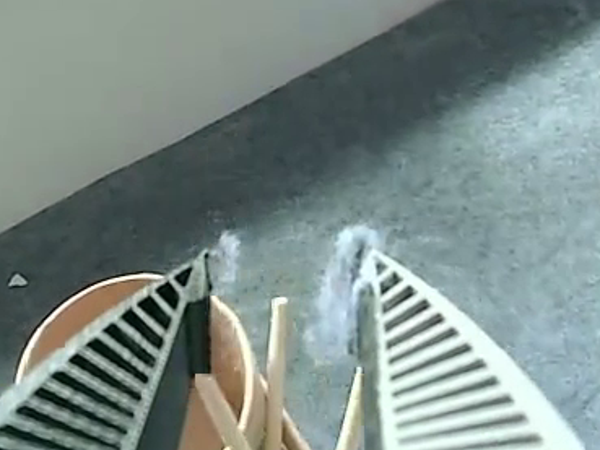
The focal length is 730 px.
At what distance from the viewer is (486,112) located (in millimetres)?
538

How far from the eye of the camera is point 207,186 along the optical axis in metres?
0.512

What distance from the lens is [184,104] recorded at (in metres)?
0.521

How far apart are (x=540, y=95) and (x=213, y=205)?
0.252 metres

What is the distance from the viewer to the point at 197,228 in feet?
1.610

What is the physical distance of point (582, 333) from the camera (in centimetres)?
43.1

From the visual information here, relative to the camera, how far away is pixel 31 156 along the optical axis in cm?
47.1

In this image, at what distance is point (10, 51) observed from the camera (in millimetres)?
410

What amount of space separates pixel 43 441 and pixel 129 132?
1.434ft

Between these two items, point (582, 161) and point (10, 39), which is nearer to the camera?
point (10, 39)

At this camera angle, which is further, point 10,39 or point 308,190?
point 308,190

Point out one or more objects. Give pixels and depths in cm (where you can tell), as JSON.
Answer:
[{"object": "pale wall", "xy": [135, 20], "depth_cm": 44.7}, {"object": "paper cup", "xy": [77, 320]}]

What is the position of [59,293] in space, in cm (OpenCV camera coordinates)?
(-15.4, 4.4, 46.6)

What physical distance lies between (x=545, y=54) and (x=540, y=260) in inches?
7.57

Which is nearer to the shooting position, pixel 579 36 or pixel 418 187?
pixel 418 187

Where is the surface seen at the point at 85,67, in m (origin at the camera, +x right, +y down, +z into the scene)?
(-0.135, -0.099, 0.449)

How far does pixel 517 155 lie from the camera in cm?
51.2

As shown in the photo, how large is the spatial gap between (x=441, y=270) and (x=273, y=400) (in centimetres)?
25.0
